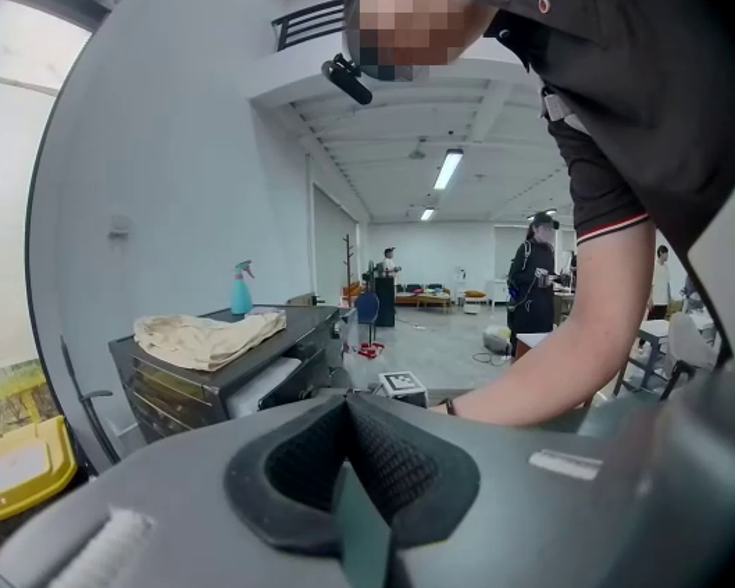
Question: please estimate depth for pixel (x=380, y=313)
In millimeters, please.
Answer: 4433 mm

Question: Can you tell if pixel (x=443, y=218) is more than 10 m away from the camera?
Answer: nope

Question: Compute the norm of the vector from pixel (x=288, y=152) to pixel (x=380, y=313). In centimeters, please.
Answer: 341.1 cm

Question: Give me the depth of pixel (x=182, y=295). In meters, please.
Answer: 0.819 m

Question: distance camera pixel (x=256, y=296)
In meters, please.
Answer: 1.426 m

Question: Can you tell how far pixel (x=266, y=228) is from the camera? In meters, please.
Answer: 1.517 m

